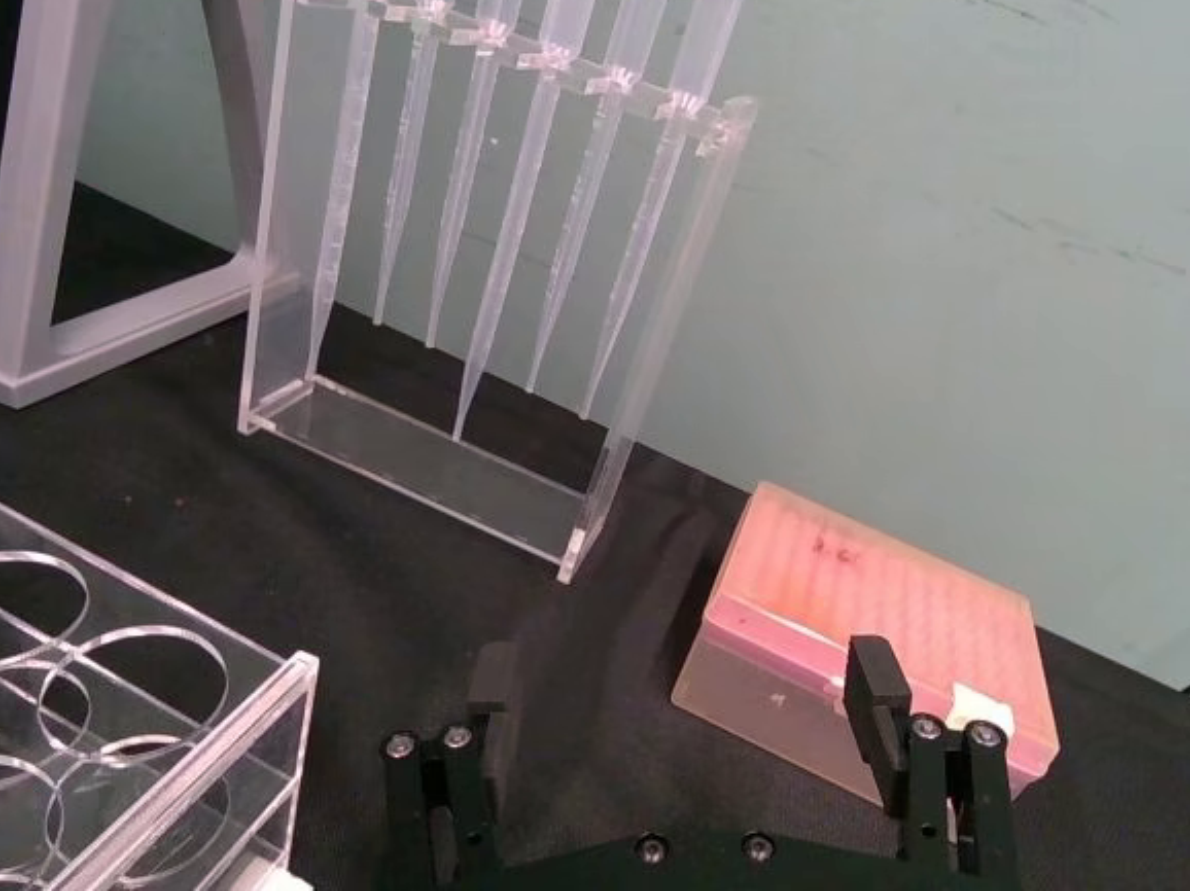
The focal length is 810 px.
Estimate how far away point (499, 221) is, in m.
0.73
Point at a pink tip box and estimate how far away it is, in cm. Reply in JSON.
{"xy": [812, 577], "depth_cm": 28.3}
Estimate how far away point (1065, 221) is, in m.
0.59
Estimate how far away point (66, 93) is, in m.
0.28
